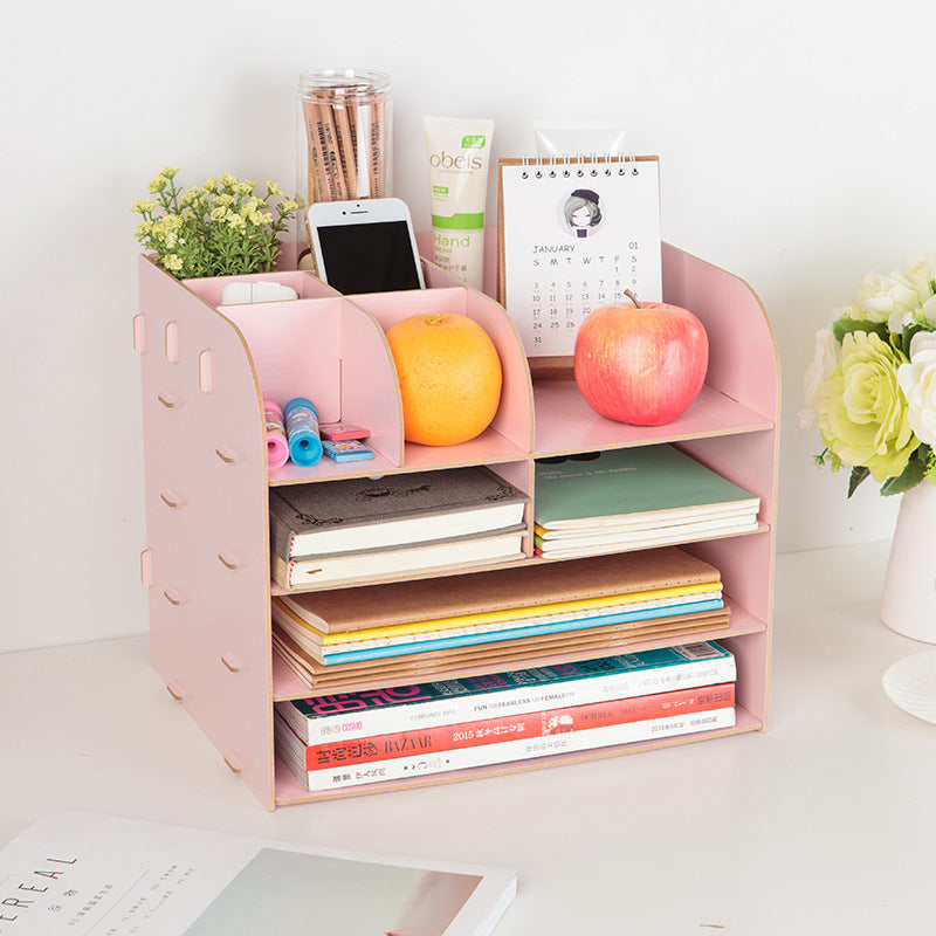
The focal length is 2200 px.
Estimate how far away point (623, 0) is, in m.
1.459
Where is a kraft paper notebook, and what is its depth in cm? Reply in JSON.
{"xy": [487, 656], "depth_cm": 127.9}
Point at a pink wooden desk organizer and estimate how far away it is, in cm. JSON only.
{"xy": [363, 391], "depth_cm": 124.3}
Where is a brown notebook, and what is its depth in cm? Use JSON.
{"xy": [497, 589], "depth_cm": 129.2}
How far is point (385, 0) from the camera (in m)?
1.407
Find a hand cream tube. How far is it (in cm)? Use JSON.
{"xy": [459, 193], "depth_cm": 137.1}
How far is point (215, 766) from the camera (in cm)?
129.3
